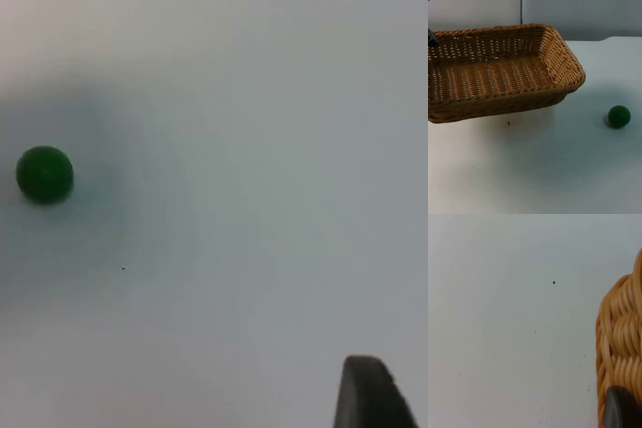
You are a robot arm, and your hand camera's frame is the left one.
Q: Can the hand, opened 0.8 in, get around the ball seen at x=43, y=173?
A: nope
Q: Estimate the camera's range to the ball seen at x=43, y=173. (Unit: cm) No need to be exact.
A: 44
